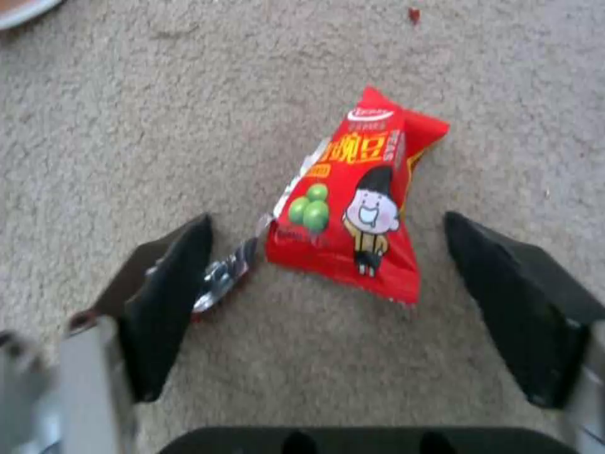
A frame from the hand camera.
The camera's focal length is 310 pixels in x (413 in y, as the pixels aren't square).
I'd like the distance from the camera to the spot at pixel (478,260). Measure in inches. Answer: About 4.0 in
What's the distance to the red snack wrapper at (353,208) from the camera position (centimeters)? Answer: About 10.3 cm
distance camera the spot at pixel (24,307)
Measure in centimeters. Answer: About 11.6 cm
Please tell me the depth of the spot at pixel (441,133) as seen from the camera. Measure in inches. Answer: About 4.8 in
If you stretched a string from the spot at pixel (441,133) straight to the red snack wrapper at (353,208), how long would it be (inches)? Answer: About 1.9 in
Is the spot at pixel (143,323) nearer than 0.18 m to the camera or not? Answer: Yes
